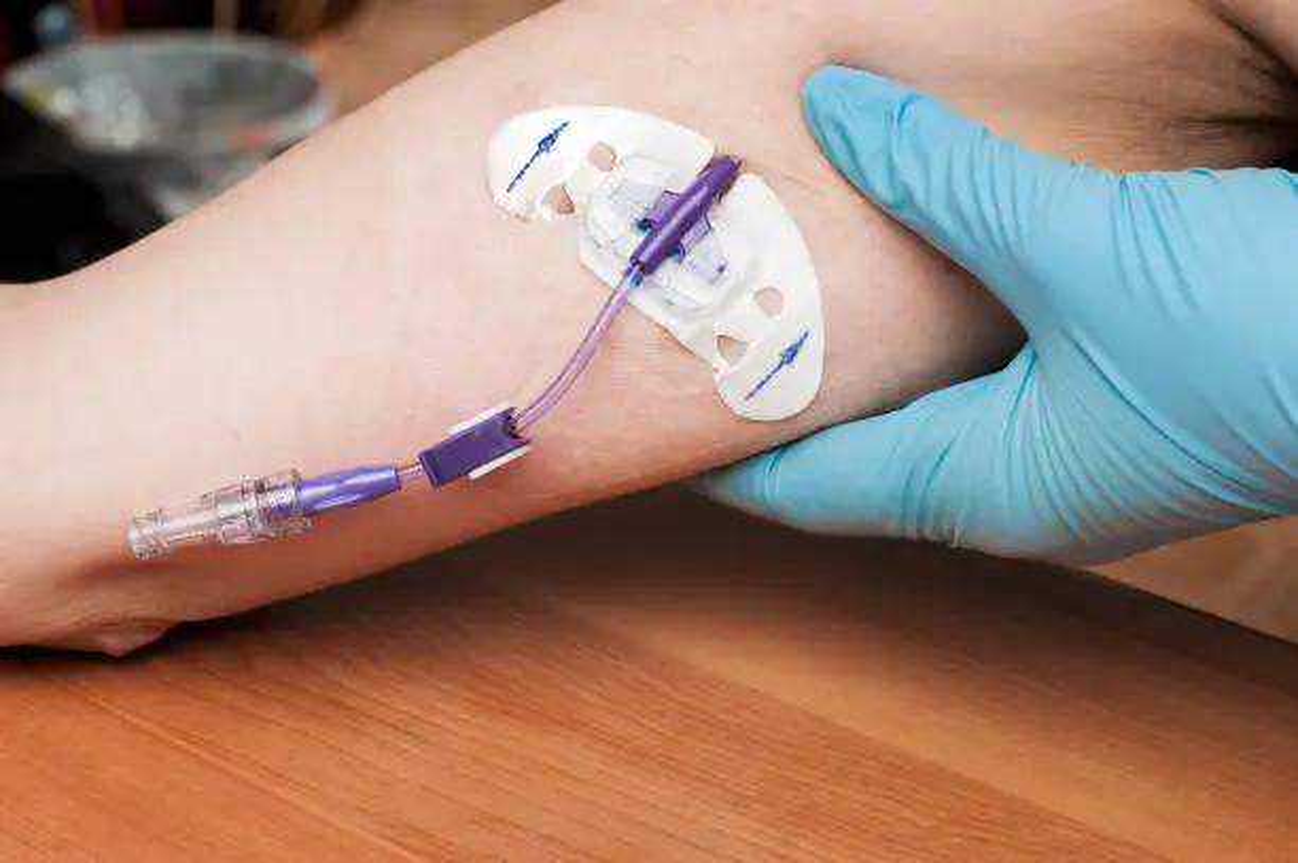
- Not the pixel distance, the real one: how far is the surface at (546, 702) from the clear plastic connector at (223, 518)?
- Roughly 7.4cm.
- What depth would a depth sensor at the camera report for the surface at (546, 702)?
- Roughly 44.2cm.
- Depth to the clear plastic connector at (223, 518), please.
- Roughly 42.2cm.
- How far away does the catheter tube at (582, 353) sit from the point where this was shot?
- Roughly 42.4cm.
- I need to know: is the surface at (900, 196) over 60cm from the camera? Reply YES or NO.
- NO.
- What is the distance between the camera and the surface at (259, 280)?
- Roughly 43.0cm.
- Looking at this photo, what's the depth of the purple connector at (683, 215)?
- Roughly 41.1cm.
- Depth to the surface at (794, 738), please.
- Roughly 43.8cm.
